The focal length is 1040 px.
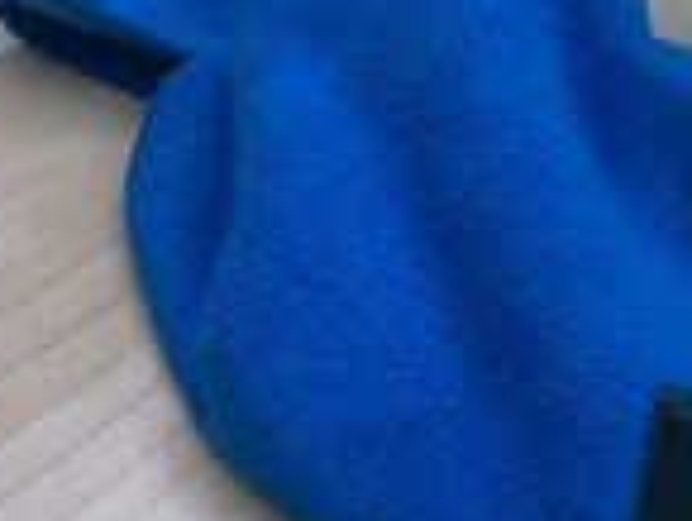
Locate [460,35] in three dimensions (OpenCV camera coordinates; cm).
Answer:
(1.7, -3.6, 18.3)

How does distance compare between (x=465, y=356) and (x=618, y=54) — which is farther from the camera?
(x=618, y=54)

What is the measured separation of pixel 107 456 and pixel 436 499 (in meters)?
0.053

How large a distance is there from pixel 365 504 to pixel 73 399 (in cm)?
5.3

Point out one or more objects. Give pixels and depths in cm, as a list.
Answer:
- cloth (470, 241): 17.2 cm

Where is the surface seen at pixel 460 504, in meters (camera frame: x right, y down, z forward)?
(0.016, 0.036, 0.157)

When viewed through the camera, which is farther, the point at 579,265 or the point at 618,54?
the point at 618,54

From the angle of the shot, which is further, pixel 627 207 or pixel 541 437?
pixel 627 207

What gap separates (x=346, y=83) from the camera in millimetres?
187

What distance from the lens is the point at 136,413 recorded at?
174mm

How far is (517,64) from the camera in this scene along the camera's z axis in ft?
0.599

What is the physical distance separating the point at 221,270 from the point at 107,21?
2.98 inches

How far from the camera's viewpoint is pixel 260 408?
16.2 centimetres

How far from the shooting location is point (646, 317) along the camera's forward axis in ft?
0.546

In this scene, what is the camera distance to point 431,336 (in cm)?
16.8

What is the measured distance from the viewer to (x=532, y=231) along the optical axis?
0.555 feet

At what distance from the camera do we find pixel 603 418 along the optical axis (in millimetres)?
157
